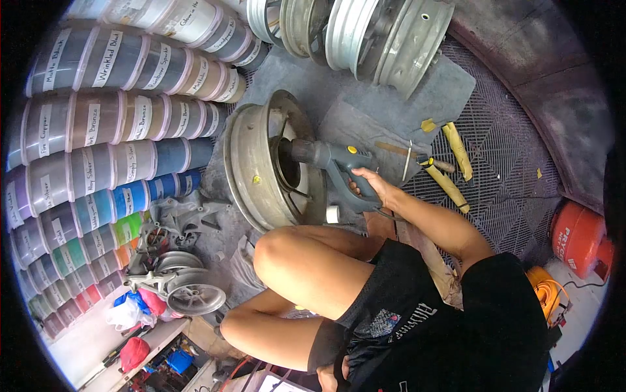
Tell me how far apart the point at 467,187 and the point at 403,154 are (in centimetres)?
29.0

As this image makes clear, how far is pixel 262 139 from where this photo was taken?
351 mm

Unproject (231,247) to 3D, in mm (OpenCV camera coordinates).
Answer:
(-407, 264, 900)

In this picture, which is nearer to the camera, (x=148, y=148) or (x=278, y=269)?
(x=278, y=269)

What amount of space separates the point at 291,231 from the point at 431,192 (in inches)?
21.16

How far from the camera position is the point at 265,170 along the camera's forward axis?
14.15 inches

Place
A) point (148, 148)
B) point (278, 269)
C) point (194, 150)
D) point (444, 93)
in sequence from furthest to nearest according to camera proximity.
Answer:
1. point (194, 150)
2. point (444, 93)
3. point (148, 148)
4. point (278, 269)

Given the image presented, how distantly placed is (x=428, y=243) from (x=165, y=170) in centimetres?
85.2

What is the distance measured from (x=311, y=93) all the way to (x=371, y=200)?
1.439 ft

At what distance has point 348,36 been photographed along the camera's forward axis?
33.1cm

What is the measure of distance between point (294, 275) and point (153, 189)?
26.57 inches

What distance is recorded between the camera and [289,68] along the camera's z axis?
2.107ft

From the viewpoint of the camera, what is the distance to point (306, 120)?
681 mm

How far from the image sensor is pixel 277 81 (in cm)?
67.1

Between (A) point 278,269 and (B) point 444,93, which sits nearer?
(A) point 278,269

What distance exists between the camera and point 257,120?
382 mm

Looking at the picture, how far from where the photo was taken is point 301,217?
558mm

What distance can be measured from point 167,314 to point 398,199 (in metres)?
1.646

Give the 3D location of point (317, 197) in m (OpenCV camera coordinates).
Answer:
(0.010, 0.014, 0.641)

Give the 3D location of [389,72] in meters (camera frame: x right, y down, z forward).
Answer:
(0.174, -0.280, 0.379)

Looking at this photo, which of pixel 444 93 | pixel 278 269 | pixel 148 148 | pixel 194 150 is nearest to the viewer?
pixel 278 269

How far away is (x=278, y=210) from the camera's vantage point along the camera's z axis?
418mm
